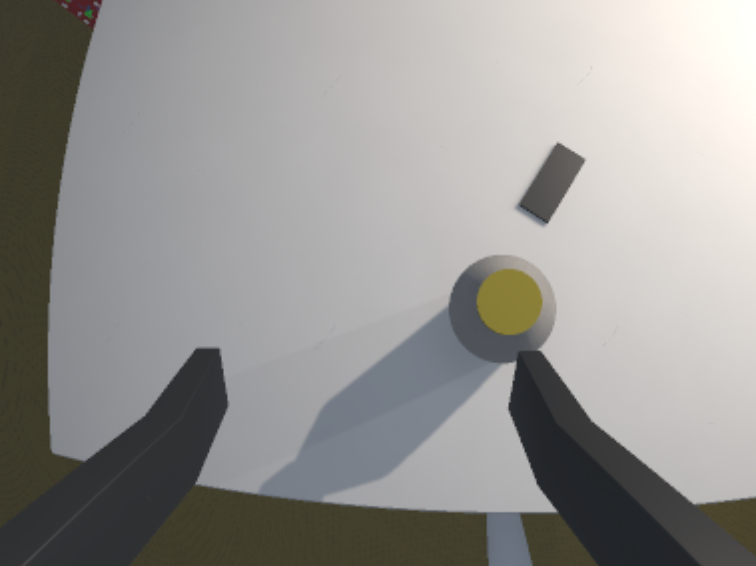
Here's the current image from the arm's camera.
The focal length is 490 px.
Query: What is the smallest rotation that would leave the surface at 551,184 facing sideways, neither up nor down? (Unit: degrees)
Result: 90 deg.
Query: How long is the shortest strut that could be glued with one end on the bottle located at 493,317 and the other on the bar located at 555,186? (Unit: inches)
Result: 2 inches.
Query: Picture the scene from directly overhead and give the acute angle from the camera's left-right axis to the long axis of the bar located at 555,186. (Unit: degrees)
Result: 56 deg.
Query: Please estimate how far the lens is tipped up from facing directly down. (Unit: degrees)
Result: 13 deg.
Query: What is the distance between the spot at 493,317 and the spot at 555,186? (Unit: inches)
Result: 8 inches.
